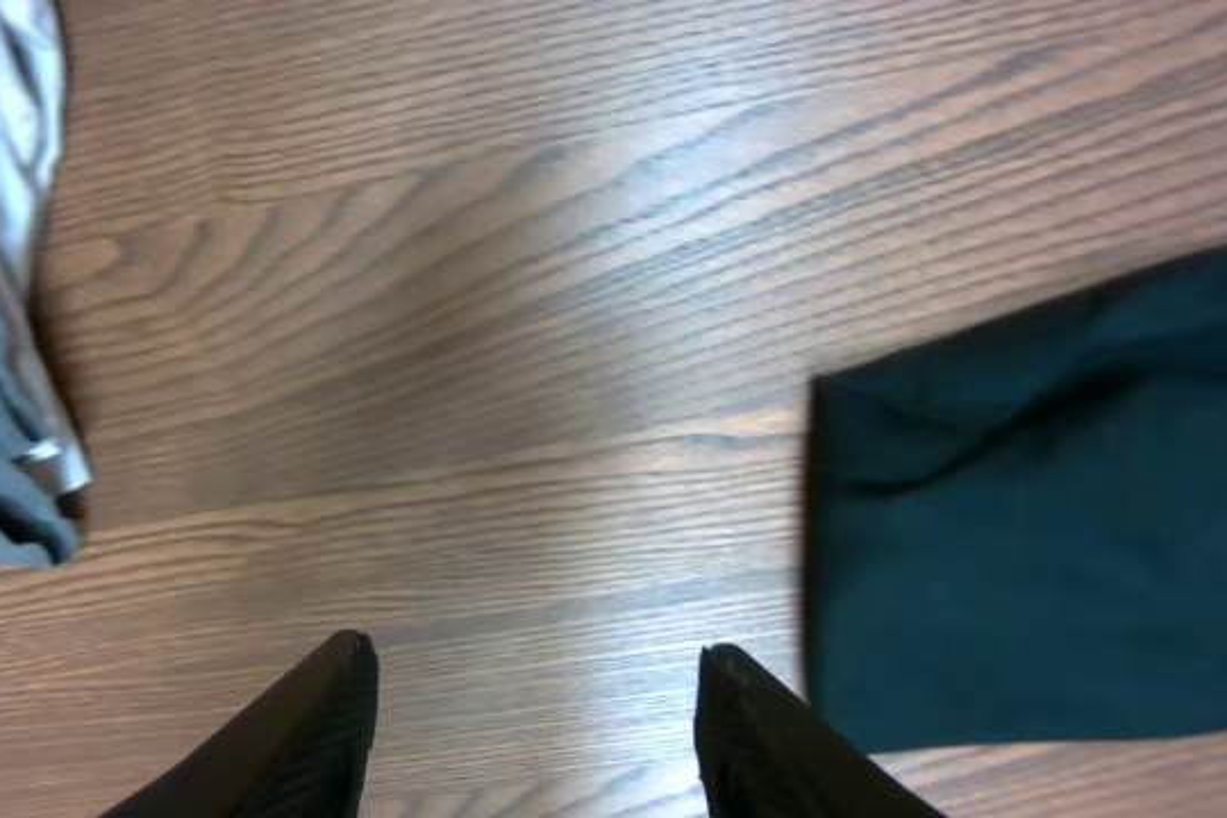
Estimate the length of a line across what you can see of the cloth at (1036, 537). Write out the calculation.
True size ≈ 19.0 cm
Endpoints: (1036, 307), (1036, 739)
Size in pixels = 739 - 307 = 432 px
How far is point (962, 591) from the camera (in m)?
0.303
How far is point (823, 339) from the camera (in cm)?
30.2
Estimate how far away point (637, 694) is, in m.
0.341
